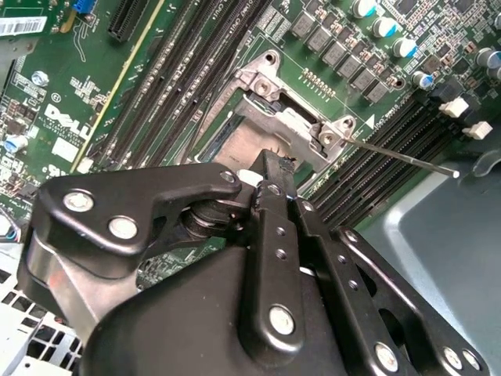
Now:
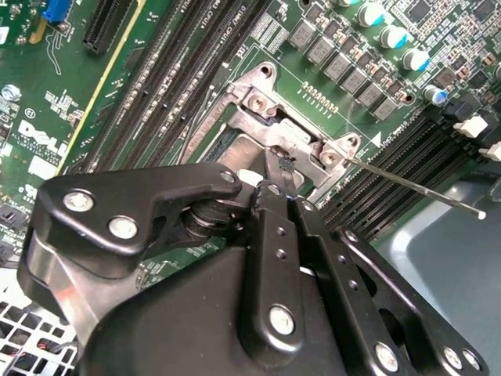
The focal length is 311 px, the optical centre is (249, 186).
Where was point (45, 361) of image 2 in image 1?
[62, 333]
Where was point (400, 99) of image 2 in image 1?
[391, 84]
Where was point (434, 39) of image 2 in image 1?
[420, 29]
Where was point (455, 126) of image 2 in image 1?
[440, 107]
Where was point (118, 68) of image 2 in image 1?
[141, 54]
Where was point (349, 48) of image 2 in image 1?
[345, 37]
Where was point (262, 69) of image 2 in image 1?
[267, 56]
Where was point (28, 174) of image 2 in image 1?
[52, 155]
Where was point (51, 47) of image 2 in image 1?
[77, 36]
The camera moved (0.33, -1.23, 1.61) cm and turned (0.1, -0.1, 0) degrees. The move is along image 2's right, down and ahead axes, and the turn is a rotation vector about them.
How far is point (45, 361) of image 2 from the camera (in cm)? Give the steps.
Same point in image 1: (62, 333)
Lens distortion: small
With the camera's turn undone = (62, 333) rotated by (-0.1, 0.1, 0) degrees = (63, 334)
Parallax in y = 334 - 361 = -27 px
Pixels from centre = 334 - 186 = 148 px
Depth = (focal length * move down - pixels from centre * move ahead) / parallax = (311 * (-1.23) - 148 * 1.61) / (-27) = (-382.53 - 238.28) / (-27) = -620.81 / (-27) = 23.0 cm
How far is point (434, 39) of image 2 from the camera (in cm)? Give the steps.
Same point in image 1: (420, 29)
Lens distortion: small
With the camera's turn undone = (420, 29) rotated by (-0.1, 0.1, 0) degrees = (421, 30)
Parallax in x = 421 - 434 = -13 px
Pixels from centre = 421 - 249 = 172 px
Depth = (focal length * move right - pixels from centre * move ahead) / parallax = (311 * 0.33 - 172 * 1.61) / (-13) = (102.63 - 276.92) / (-13) = -174.29 / (-13) = 13.4 cm
